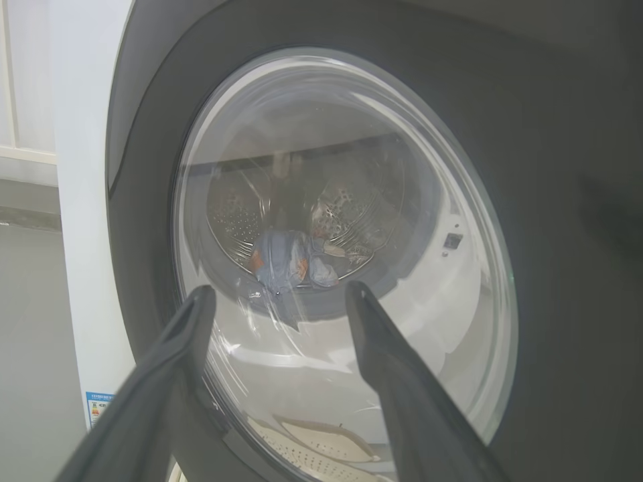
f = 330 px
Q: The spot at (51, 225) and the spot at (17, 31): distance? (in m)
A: Somewhere around 0.589 m.
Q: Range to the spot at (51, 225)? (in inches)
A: It's about 39.9 in away.
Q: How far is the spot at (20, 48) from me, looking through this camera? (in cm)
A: It's 87.0 cm away.
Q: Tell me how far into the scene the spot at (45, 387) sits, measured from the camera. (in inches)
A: Around 22.1 in.
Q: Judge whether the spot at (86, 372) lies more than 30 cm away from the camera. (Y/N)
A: Y.
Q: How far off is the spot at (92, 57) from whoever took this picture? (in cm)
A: 29.4 cm.
